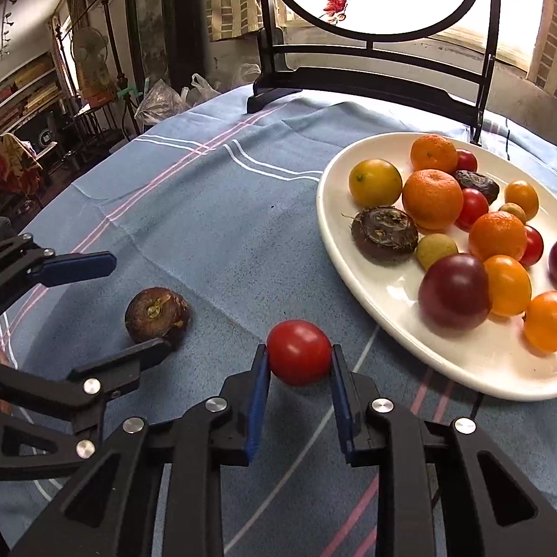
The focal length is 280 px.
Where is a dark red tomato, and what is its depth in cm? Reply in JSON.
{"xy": [299, 349], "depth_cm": 10.9}
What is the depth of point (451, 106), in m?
0.286
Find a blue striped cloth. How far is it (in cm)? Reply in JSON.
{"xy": [204, 208], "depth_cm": 22.1}
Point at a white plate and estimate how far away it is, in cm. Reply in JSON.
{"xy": [489, 359], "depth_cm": 12.6}
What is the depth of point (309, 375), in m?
0.108
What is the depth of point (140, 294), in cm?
14.7
